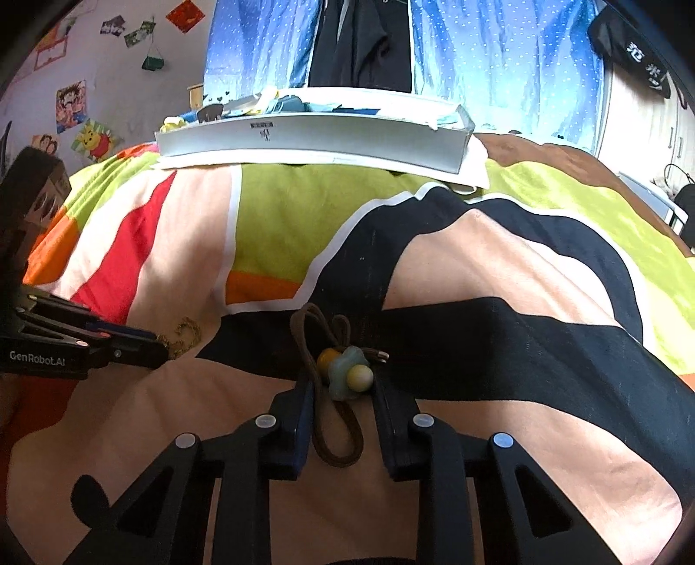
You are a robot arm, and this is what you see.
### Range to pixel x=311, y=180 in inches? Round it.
About 7 inches.

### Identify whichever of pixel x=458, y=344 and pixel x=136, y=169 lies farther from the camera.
Pixel x=136, y=169.

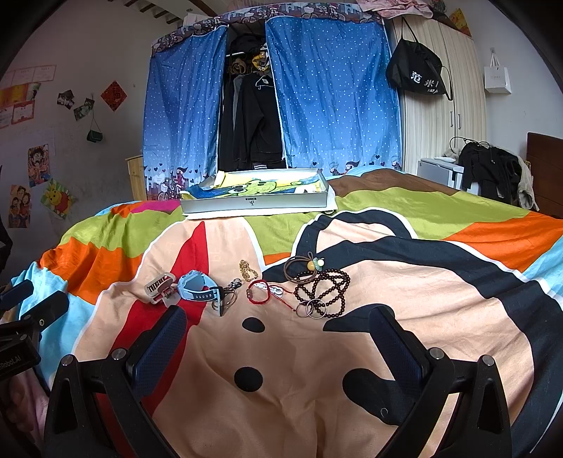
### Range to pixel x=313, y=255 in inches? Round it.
About 15 inches.

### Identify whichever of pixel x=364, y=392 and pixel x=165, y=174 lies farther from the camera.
Pixel x=165, y=174.

